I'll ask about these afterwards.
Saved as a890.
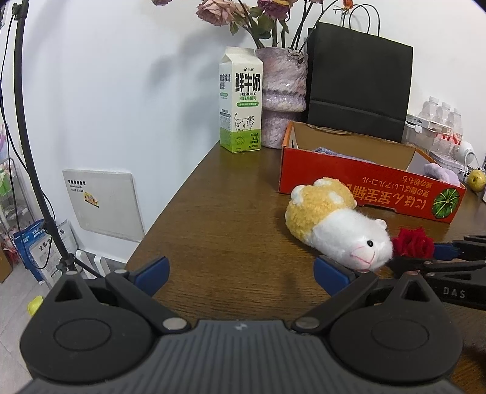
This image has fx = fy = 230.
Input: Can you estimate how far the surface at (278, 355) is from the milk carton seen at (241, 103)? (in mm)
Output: 453 mm
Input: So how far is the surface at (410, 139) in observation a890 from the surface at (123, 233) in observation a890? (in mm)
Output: 1102 mm
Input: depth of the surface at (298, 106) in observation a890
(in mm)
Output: 460 mm
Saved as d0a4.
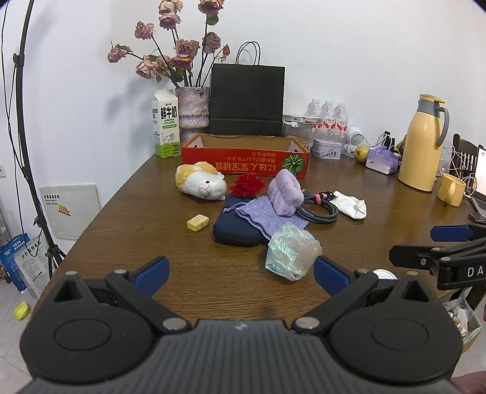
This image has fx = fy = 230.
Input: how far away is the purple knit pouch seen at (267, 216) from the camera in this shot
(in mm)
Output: 339 mm
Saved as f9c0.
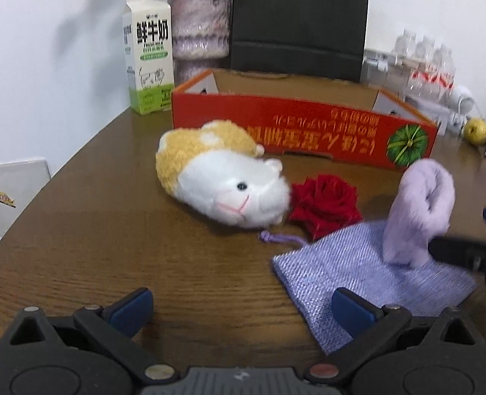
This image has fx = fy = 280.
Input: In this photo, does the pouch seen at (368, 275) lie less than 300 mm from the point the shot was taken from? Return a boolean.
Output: true
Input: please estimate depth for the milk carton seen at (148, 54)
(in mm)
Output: 422 mm
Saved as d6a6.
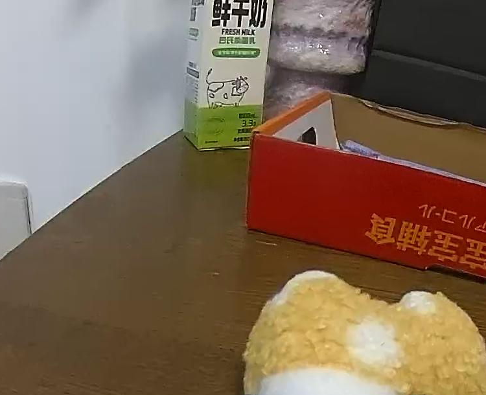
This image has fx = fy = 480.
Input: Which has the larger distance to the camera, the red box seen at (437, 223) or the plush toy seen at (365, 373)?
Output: the red box
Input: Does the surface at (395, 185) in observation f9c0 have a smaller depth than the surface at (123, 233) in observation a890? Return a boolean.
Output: true
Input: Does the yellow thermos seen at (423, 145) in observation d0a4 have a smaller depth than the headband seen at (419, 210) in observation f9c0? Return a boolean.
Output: false
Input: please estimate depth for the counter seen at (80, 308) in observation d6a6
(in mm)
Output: 255 mm
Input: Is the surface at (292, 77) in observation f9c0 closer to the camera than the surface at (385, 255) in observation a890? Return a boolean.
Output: false
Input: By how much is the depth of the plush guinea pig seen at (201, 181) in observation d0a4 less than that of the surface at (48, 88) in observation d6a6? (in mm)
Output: 327 mm
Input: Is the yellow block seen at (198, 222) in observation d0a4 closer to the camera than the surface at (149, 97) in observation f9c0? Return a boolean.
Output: true
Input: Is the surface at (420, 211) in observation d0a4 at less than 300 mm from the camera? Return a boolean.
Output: false
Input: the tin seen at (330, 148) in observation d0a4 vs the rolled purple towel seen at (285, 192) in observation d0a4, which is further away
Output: the tin
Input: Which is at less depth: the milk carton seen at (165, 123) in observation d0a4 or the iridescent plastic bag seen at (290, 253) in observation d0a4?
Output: the iridescent plastic bag
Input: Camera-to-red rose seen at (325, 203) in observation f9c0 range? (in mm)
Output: 200 mm
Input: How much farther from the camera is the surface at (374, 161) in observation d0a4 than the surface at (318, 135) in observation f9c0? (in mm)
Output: 400 mm
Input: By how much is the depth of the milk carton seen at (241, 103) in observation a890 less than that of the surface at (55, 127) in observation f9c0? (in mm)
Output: 212 mm
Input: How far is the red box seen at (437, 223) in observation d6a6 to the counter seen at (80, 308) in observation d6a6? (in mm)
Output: 222 mm
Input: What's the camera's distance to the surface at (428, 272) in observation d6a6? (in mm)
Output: 305 mm
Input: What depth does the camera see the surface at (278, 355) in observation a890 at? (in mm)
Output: 46 mm
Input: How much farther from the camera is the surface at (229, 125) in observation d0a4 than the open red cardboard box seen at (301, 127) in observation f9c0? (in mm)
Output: 447 mm
